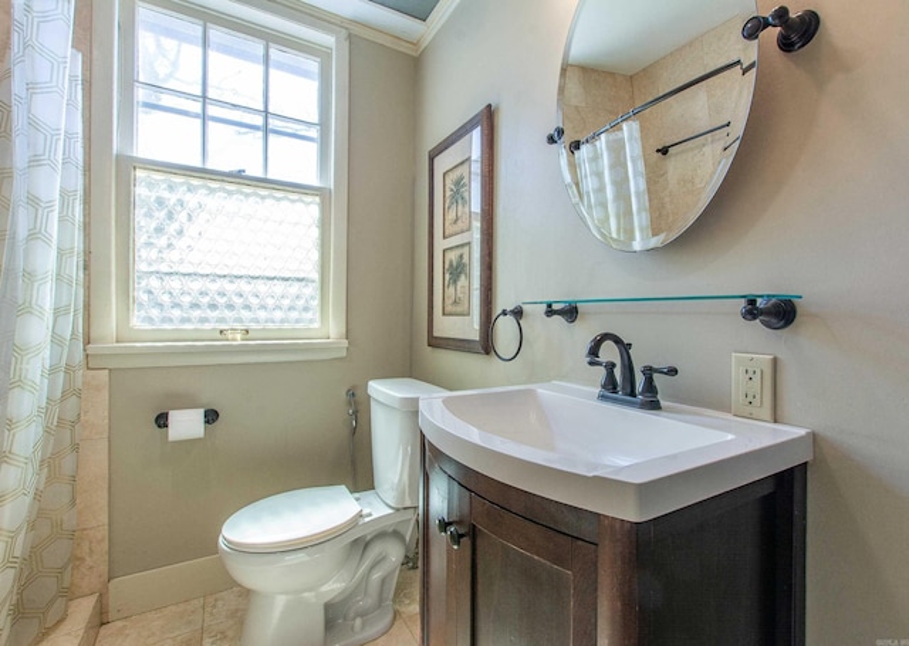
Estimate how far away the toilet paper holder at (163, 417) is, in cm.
159.6
